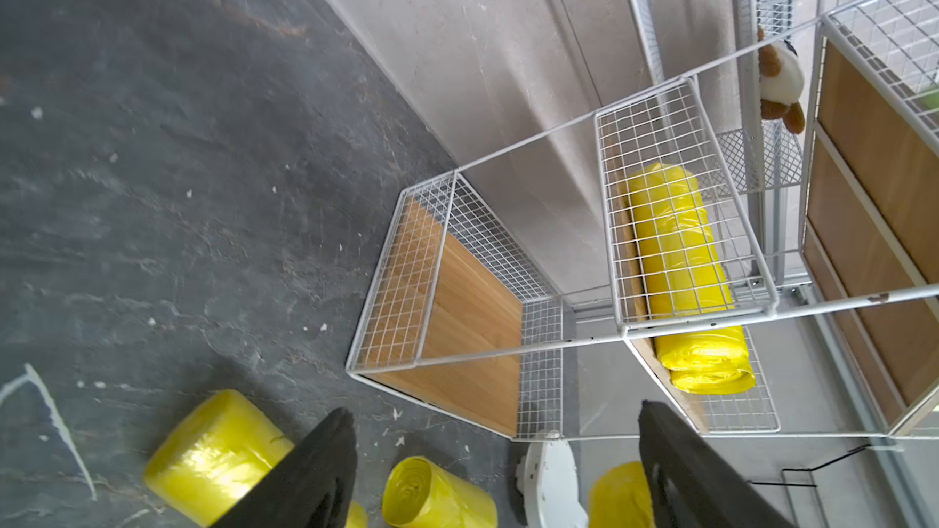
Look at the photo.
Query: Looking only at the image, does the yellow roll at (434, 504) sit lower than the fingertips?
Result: yes
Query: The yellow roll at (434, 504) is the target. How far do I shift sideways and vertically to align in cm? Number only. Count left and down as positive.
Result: 5.5, 24.3
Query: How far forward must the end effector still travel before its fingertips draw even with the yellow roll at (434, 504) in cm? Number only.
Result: 10.9
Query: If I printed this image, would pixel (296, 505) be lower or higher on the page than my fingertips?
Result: lower
